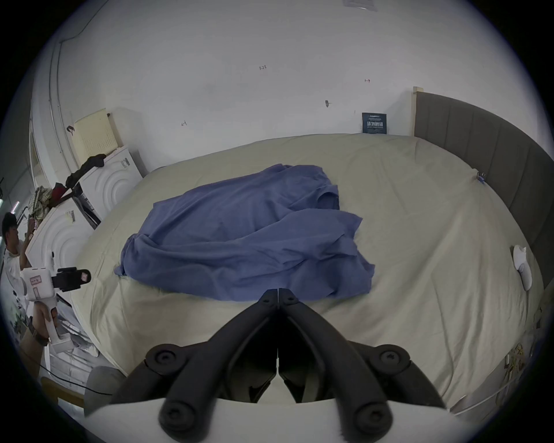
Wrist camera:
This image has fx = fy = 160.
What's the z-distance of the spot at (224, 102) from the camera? 32.6 in
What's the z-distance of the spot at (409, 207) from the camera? 12.0 in
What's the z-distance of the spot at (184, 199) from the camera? 19.3 in
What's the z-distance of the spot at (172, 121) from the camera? 35.8 in
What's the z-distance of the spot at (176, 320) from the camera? 8.7 in
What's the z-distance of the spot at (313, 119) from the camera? 34.3 in
